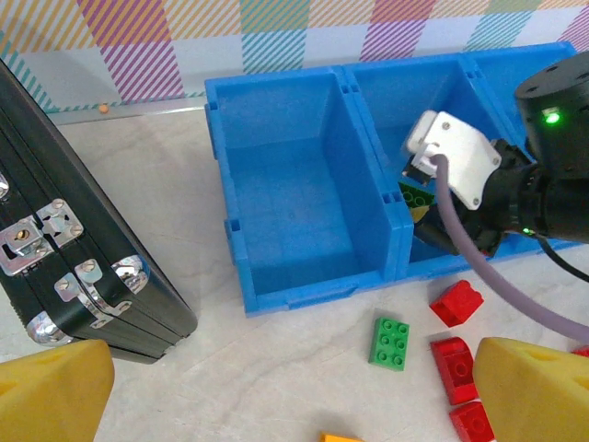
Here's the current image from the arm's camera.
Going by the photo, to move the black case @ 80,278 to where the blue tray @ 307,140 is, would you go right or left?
right
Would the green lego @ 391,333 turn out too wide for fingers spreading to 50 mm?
no
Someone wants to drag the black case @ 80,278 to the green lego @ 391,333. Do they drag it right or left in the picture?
right
